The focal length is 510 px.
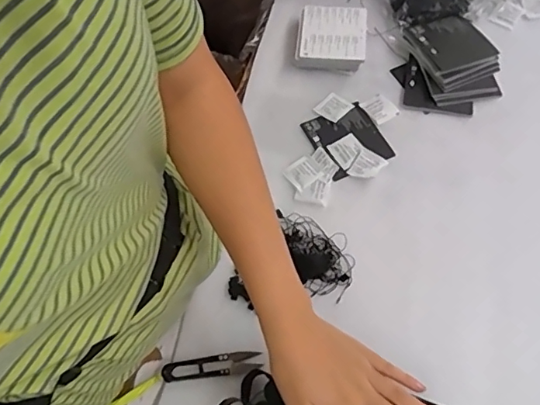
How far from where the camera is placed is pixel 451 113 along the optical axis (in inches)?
26.34

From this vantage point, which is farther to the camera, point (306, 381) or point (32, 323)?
point (306, 381)

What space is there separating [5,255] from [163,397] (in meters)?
0.337

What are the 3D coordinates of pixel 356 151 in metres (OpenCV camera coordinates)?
(0.110, -0.065, 0.643)

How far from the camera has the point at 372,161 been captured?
63.5 cm

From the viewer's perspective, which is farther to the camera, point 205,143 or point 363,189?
point 363,189

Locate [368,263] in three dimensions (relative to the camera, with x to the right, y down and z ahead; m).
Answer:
(0.112, 0.069, 0.578)

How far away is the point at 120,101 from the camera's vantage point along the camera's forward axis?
264 millimetres

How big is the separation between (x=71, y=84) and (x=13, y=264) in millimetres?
88

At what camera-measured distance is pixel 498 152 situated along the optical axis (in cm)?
65.6

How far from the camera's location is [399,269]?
57.5 centimetres

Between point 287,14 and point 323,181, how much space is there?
30.8 cm

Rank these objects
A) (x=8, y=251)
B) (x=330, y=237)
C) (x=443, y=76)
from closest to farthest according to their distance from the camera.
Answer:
(x=8, y=251) → (x=330, y=237) → (x=443, y=76)

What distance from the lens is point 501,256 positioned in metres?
0.582

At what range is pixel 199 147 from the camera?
394 millimetres

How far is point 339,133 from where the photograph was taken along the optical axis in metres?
0.664

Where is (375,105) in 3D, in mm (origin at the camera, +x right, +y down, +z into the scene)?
(141, -131, 679)

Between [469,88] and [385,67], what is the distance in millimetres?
119

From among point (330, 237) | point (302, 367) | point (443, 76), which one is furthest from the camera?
point (443, 76)

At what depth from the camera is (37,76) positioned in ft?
0.730

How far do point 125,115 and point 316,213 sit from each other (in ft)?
1.201

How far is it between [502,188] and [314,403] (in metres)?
0.377
